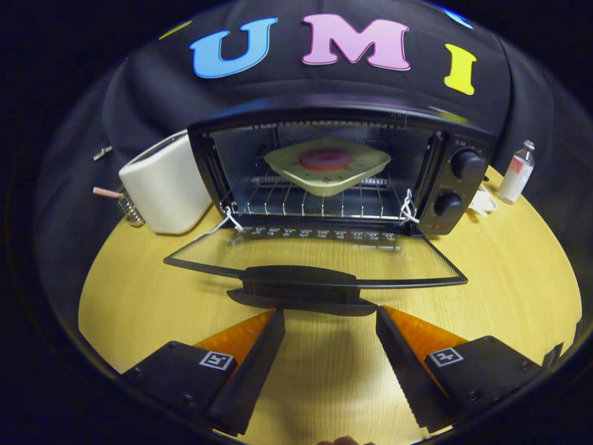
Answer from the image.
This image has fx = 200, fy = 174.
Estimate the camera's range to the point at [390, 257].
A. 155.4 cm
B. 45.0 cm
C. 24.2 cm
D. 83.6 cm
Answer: C
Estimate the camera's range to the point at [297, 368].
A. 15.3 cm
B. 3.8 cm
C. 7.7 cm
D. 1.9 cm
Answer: A
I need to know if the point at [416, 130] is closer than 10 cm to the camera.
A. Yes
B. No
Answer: B
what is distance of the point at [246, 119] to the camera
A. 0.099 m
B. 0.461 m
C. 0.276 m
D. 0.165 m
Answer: D
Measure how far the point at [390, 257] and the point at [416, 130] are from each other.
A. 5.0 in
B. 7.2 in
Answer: B
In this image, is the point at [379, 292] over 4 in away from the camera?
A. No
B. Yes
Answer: B
